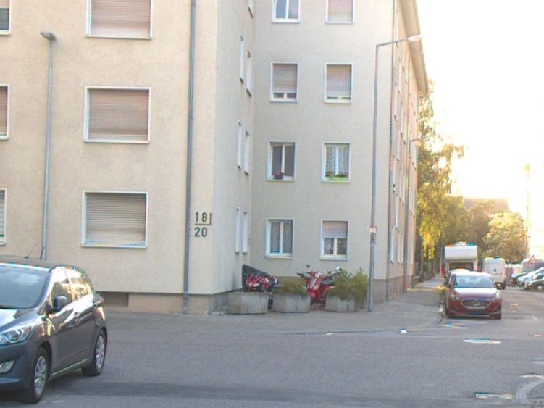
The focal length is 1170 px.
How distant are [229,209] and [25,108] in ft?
23.0

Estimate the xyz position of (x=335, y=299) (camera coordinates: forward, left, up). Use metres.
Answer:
(37.07, -2.01, -2.89)

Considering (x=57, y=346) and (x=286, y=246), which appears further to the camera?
(x=286, y=246)

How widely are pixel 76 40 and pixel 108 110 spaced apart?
6.51ft

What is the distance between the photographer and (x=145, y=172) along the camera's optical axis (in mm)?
32712

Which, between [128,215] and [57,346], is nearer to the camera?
[57,346]

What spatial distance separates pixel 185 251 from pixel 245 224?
10.9 meters

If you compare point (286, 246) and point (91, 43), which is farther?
point (286, 246)

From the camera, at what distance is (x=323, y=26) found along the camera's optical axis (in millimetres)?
49239

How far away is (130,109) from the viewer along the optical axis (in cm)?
3313

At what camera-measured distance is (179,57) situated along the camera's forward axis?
32.8 m

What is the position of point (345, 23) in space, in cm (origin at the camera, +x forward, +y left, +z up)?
(4945, -310, 720)

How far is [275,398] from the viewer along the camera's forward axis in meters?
14.1

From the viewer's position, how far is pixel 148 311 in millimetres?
32646

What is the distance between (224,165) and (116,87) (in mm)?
3855

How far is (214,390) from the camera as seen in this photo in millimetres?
14459

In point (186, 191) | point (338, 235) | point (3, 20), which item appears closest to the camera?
point (186, 191)

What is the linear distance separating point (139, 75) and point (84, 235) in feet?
14.6

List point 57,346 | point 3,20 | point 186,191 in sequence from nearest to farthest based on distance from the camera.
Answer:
point 57,346
point 186,191
point 3,20

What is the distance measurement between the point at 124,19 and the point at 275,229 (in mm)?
17751

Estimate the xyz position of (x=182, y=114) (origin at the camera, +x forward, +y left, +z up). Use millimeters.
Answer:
(32732, 2467, 2356)

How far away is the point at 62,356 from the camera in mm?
16094

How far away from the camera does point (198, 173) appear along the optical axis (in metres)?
32.6
